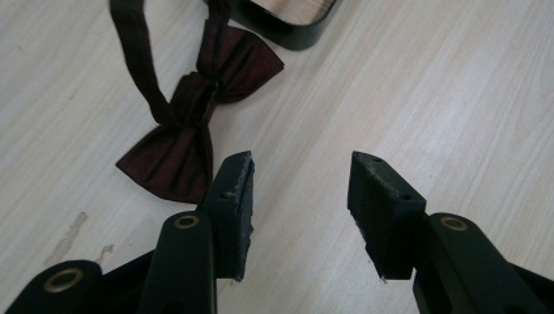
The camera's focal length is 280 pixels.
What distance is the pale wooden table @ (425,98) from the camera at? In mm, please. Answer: The camera is 198 mm from the pale wooden table @ (425,98).
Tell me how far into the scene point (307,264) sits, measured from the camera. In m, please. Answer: Looks like 0.178 m.
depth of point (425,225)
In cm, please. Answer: Depth: 7.0 cm.
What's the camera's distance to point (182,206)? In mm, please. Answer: It's about 181 mm away.
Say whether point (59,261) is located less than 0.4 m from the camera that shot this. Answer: yep
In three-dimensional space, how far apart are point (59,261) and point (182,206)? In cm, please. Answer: Around 8.1 cm, point to point.
